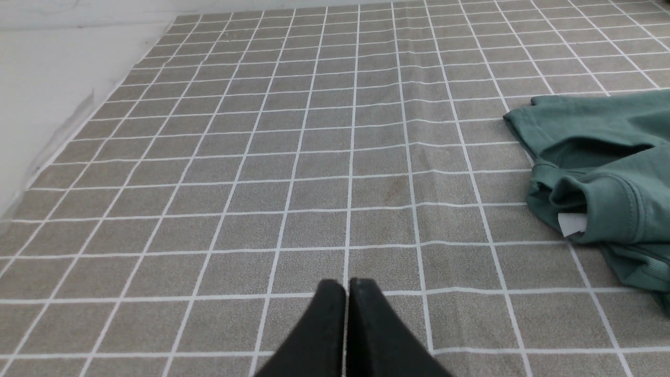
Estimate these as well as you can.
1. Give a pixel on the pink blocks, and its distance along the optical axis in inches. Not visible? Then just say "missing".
missing
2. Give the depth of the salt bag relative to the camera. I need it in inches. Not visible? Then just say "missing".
missing
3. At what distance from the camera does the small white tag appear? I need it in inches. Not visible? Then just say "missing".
11.2 inches
